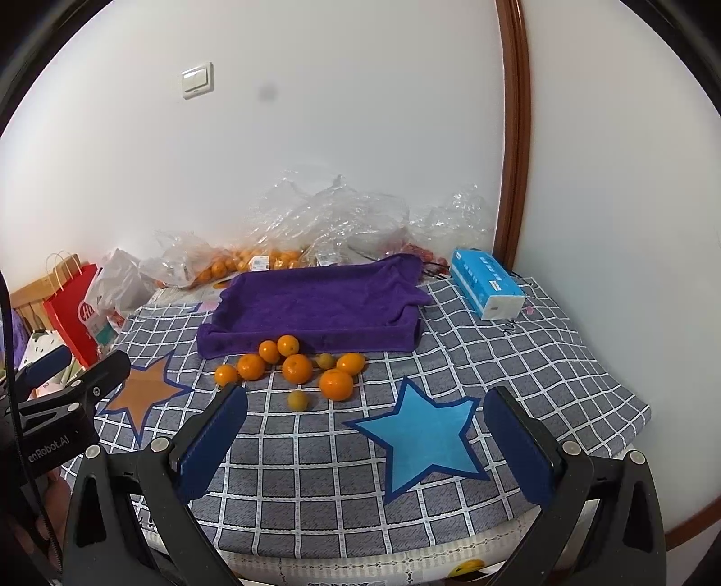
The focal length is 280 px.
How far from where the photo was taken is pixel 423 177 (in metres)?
0.631

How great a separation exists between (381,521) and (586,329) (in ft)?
1.725

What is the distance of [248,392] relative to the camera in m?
0.351

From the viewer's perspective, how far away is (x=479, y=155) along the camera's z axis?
1.977 ft

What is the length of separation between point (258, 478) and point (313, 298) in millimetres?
348

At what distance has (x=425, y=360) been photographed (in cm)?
38.6

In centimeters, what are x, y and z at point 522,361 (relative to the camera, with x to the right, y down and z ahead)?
(23.8, 8.2, 36.9)

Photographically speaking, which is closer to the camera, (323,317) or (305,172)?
(323,317)

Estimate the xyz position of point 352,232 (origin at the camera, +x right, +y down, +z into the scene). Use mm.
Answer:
(-29, -156, 566)

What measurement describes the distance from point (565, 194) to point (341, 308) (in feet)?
1.784

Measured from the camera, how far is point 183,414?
11.84 inches

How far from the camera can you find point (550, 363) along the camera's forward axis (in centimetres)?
35.2

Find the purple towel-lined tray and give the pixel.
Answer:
[315,307]

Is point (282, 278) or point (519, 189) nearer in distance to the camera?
point (282, 278)

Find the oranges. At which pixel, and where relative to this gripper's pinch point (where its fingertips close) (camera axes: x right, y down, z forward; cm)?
(297, 368), offset (-9.2, 4.4, 22.6)

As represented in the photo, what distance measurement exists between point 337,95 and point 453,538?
2.587 feet

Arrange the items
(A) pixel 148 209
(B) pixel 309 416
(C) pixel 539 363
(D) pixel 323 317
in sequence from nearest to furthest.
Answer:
1. (B) pixel 309 416
2. (C) pixel 539 363
3. (D) pixel 323 317
4. (A) pixel 148 209

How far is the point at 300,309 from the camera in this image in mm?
501

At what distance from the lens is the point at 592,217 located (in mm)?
392
